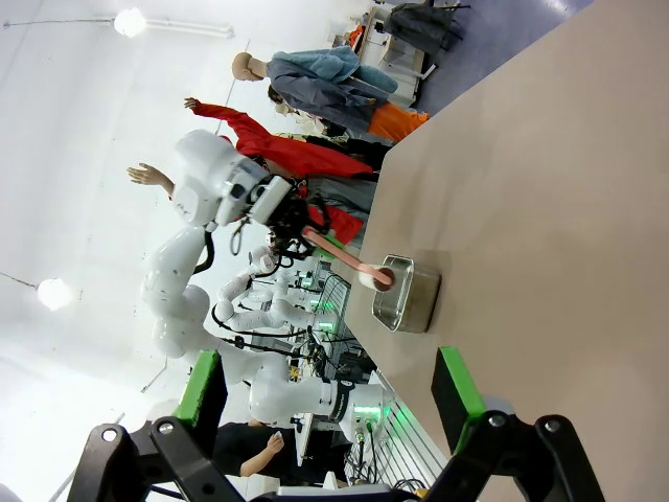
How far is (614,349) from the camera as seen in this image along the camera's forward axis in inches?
9.80

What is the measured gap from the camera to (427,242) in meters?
0.724

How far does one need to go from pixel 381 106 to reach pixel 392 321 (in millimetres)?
1753

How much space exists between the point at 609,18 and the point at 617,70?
0.079m

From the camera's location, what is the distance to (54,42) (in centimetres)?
352.6

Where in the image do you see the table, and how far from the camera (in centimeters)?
(543, 208), 39.4 centimeters

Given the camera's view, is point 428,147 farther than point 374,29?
No

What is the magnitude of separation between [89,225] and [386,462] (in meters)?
4.713

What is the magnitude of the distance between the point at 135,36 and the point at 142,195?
2.278 m

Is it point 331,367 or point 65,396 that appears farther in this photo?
point 65,396

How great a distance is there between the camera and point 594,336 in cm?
27.6

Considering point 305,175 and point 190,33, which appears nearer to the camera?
point 305,175

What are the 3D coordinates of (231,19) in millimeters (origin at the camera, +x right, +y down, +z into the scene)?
(-1440, -3287, 4401)

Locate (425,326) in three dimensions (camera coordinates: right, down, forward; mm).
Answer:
(152, 117, 619)

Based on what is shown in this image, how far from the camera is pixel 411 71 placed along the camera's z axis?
438.2cm

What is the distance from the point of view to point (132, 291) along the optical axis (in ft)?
14.624

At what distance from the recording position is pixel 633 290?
24.3 cm

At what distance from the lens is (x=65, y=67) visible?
12.091ft
